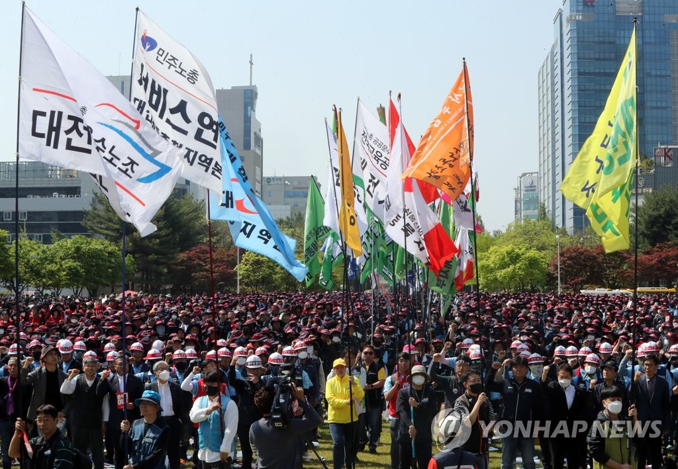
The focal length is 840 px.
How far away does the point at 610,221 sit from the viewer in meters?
11.0

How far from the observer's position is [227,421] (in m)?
8.97

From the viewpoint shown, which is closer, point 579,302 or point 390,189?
point 390,189

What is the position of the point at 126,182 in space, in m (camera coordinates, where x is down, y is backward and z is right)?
(-0.55, -8.91, -2.26)

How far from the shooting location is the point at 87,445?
10328 millimetres

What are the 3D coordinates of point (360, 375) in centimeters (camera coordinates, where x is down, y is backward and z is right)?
(197, -1171, 30)

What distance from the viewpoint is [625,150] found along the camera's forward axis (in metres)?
11.0

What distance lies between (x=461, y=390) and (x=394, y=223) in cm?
398

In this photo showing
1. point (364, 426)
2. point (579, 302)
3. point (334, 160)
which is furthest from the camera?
point (579, 302)

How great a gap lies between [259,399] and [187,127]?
4.01m

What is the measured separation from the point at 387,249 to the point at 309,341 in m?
8.97

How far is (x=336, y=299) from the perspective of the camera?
37500mm

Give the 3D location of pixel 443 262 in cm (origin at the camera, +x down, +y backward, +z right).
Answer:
(47, -1414, 176)

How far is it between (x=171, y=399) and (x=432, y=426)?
3.28 meters

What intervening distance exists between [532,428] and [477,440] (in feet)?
6.11

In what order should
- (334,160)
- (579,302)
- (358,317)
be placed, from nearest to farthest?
(334,160) → (358,317) → (579,302)

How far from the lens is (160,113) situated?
1002 centimetres

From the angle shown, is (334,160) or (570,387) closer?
(570,387)

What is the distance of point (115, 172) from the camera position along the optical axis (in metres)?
8.84

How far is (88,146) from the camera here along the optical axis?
27.0ft

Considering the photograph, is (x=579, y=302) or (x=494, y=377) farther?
(x=579, y=302)

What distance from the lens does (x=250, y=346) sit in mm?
13078

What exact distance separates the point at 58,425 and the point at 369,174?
945 centimetres
